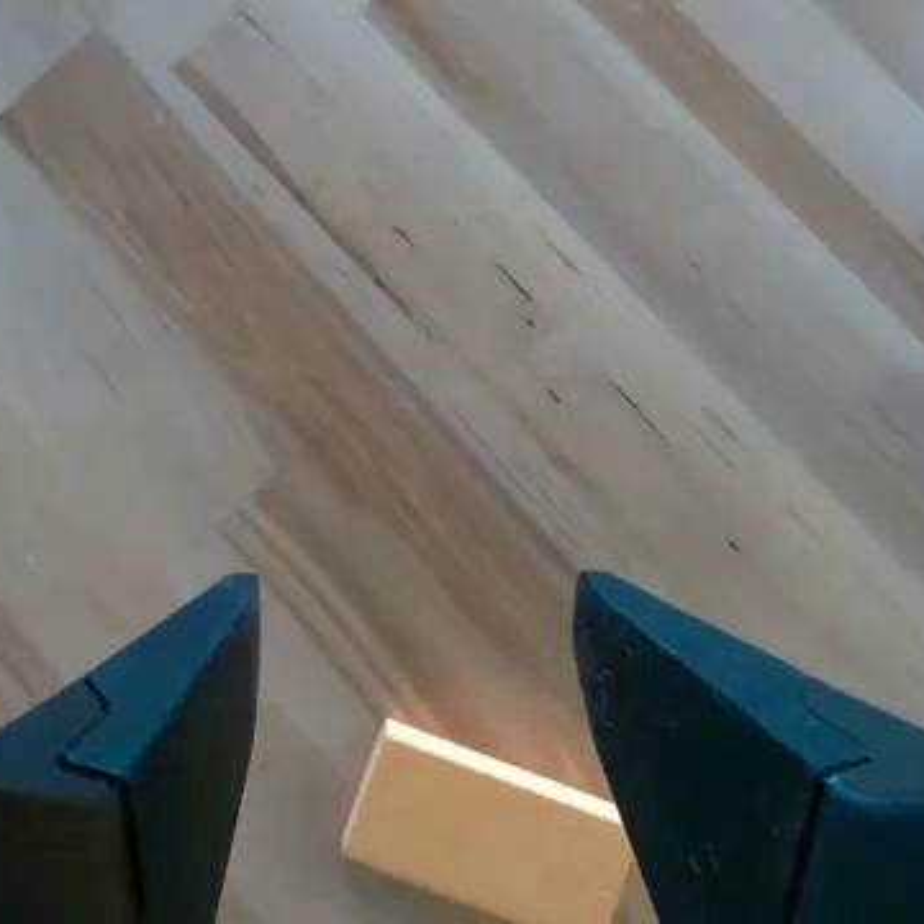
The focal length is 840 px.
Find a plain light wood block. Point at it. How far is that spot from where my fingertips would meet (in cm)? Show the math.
Where the fingertips would meet: pixel (428, 606), depth: about 10.9 cm
Plain light wood block: pixel (470, 825), depth: about 18.6 cm
Ahead = object depth - fingertip depth = 18.6 - 10.9 = 7.7 cm
Right of the fingertips: about 1.7 cm
Down from the fingertips: about 6.2 cm
Distance = sqrt(ahead^2 + right^2 + down^2) = sqrt(7.7^2 + 1.7^2 + 6.2^2) = 10.0 cm
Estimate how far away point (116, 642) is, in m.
0.205
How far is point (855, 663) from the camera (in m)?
0.203
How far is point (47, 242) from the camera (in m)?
0.214
